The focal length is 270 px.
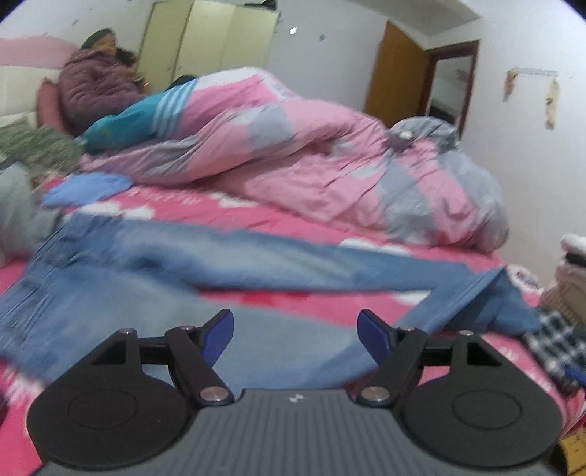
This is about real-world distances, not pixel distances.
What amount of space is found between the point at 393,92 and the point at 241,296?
8.553 feet

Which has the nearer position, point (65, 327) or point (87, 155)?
point (65, 327)

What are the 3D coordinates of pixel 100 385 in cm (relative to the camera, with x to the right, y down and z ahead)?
(-5.2, 3.6, 5.4)

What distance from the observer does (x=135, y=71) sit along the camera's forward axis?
0.96 m

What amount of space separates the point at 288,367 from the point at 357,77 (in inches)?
106.73

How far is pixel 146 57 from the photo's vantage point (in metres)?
1.51

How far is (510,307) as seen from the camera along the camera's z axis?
0.39 meters

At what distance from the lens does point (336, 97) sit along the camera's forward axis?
228.0 centimetres

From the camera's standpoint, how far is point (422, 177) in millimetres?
720

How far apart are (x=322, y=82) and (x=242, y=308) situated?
253.9 cm

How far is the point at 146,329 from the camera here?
0.23m

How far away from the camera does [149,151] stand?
24.05 inches

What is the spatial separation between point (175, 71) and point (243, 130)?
1.61 metres

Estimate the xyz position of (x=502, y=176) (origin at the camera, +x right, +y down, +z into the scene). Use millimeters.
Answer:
(1444, -527, 1450)

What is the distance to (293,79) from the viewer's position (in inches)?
86.02

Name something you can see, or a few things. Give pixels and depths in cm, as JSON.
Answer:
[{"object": "pink bed", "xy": [291, 219], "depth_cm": 64.8}]

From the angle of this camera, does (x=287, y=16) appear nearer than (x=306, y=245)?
No

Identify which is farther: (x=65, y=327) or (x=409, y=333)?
(x=65, y=327)
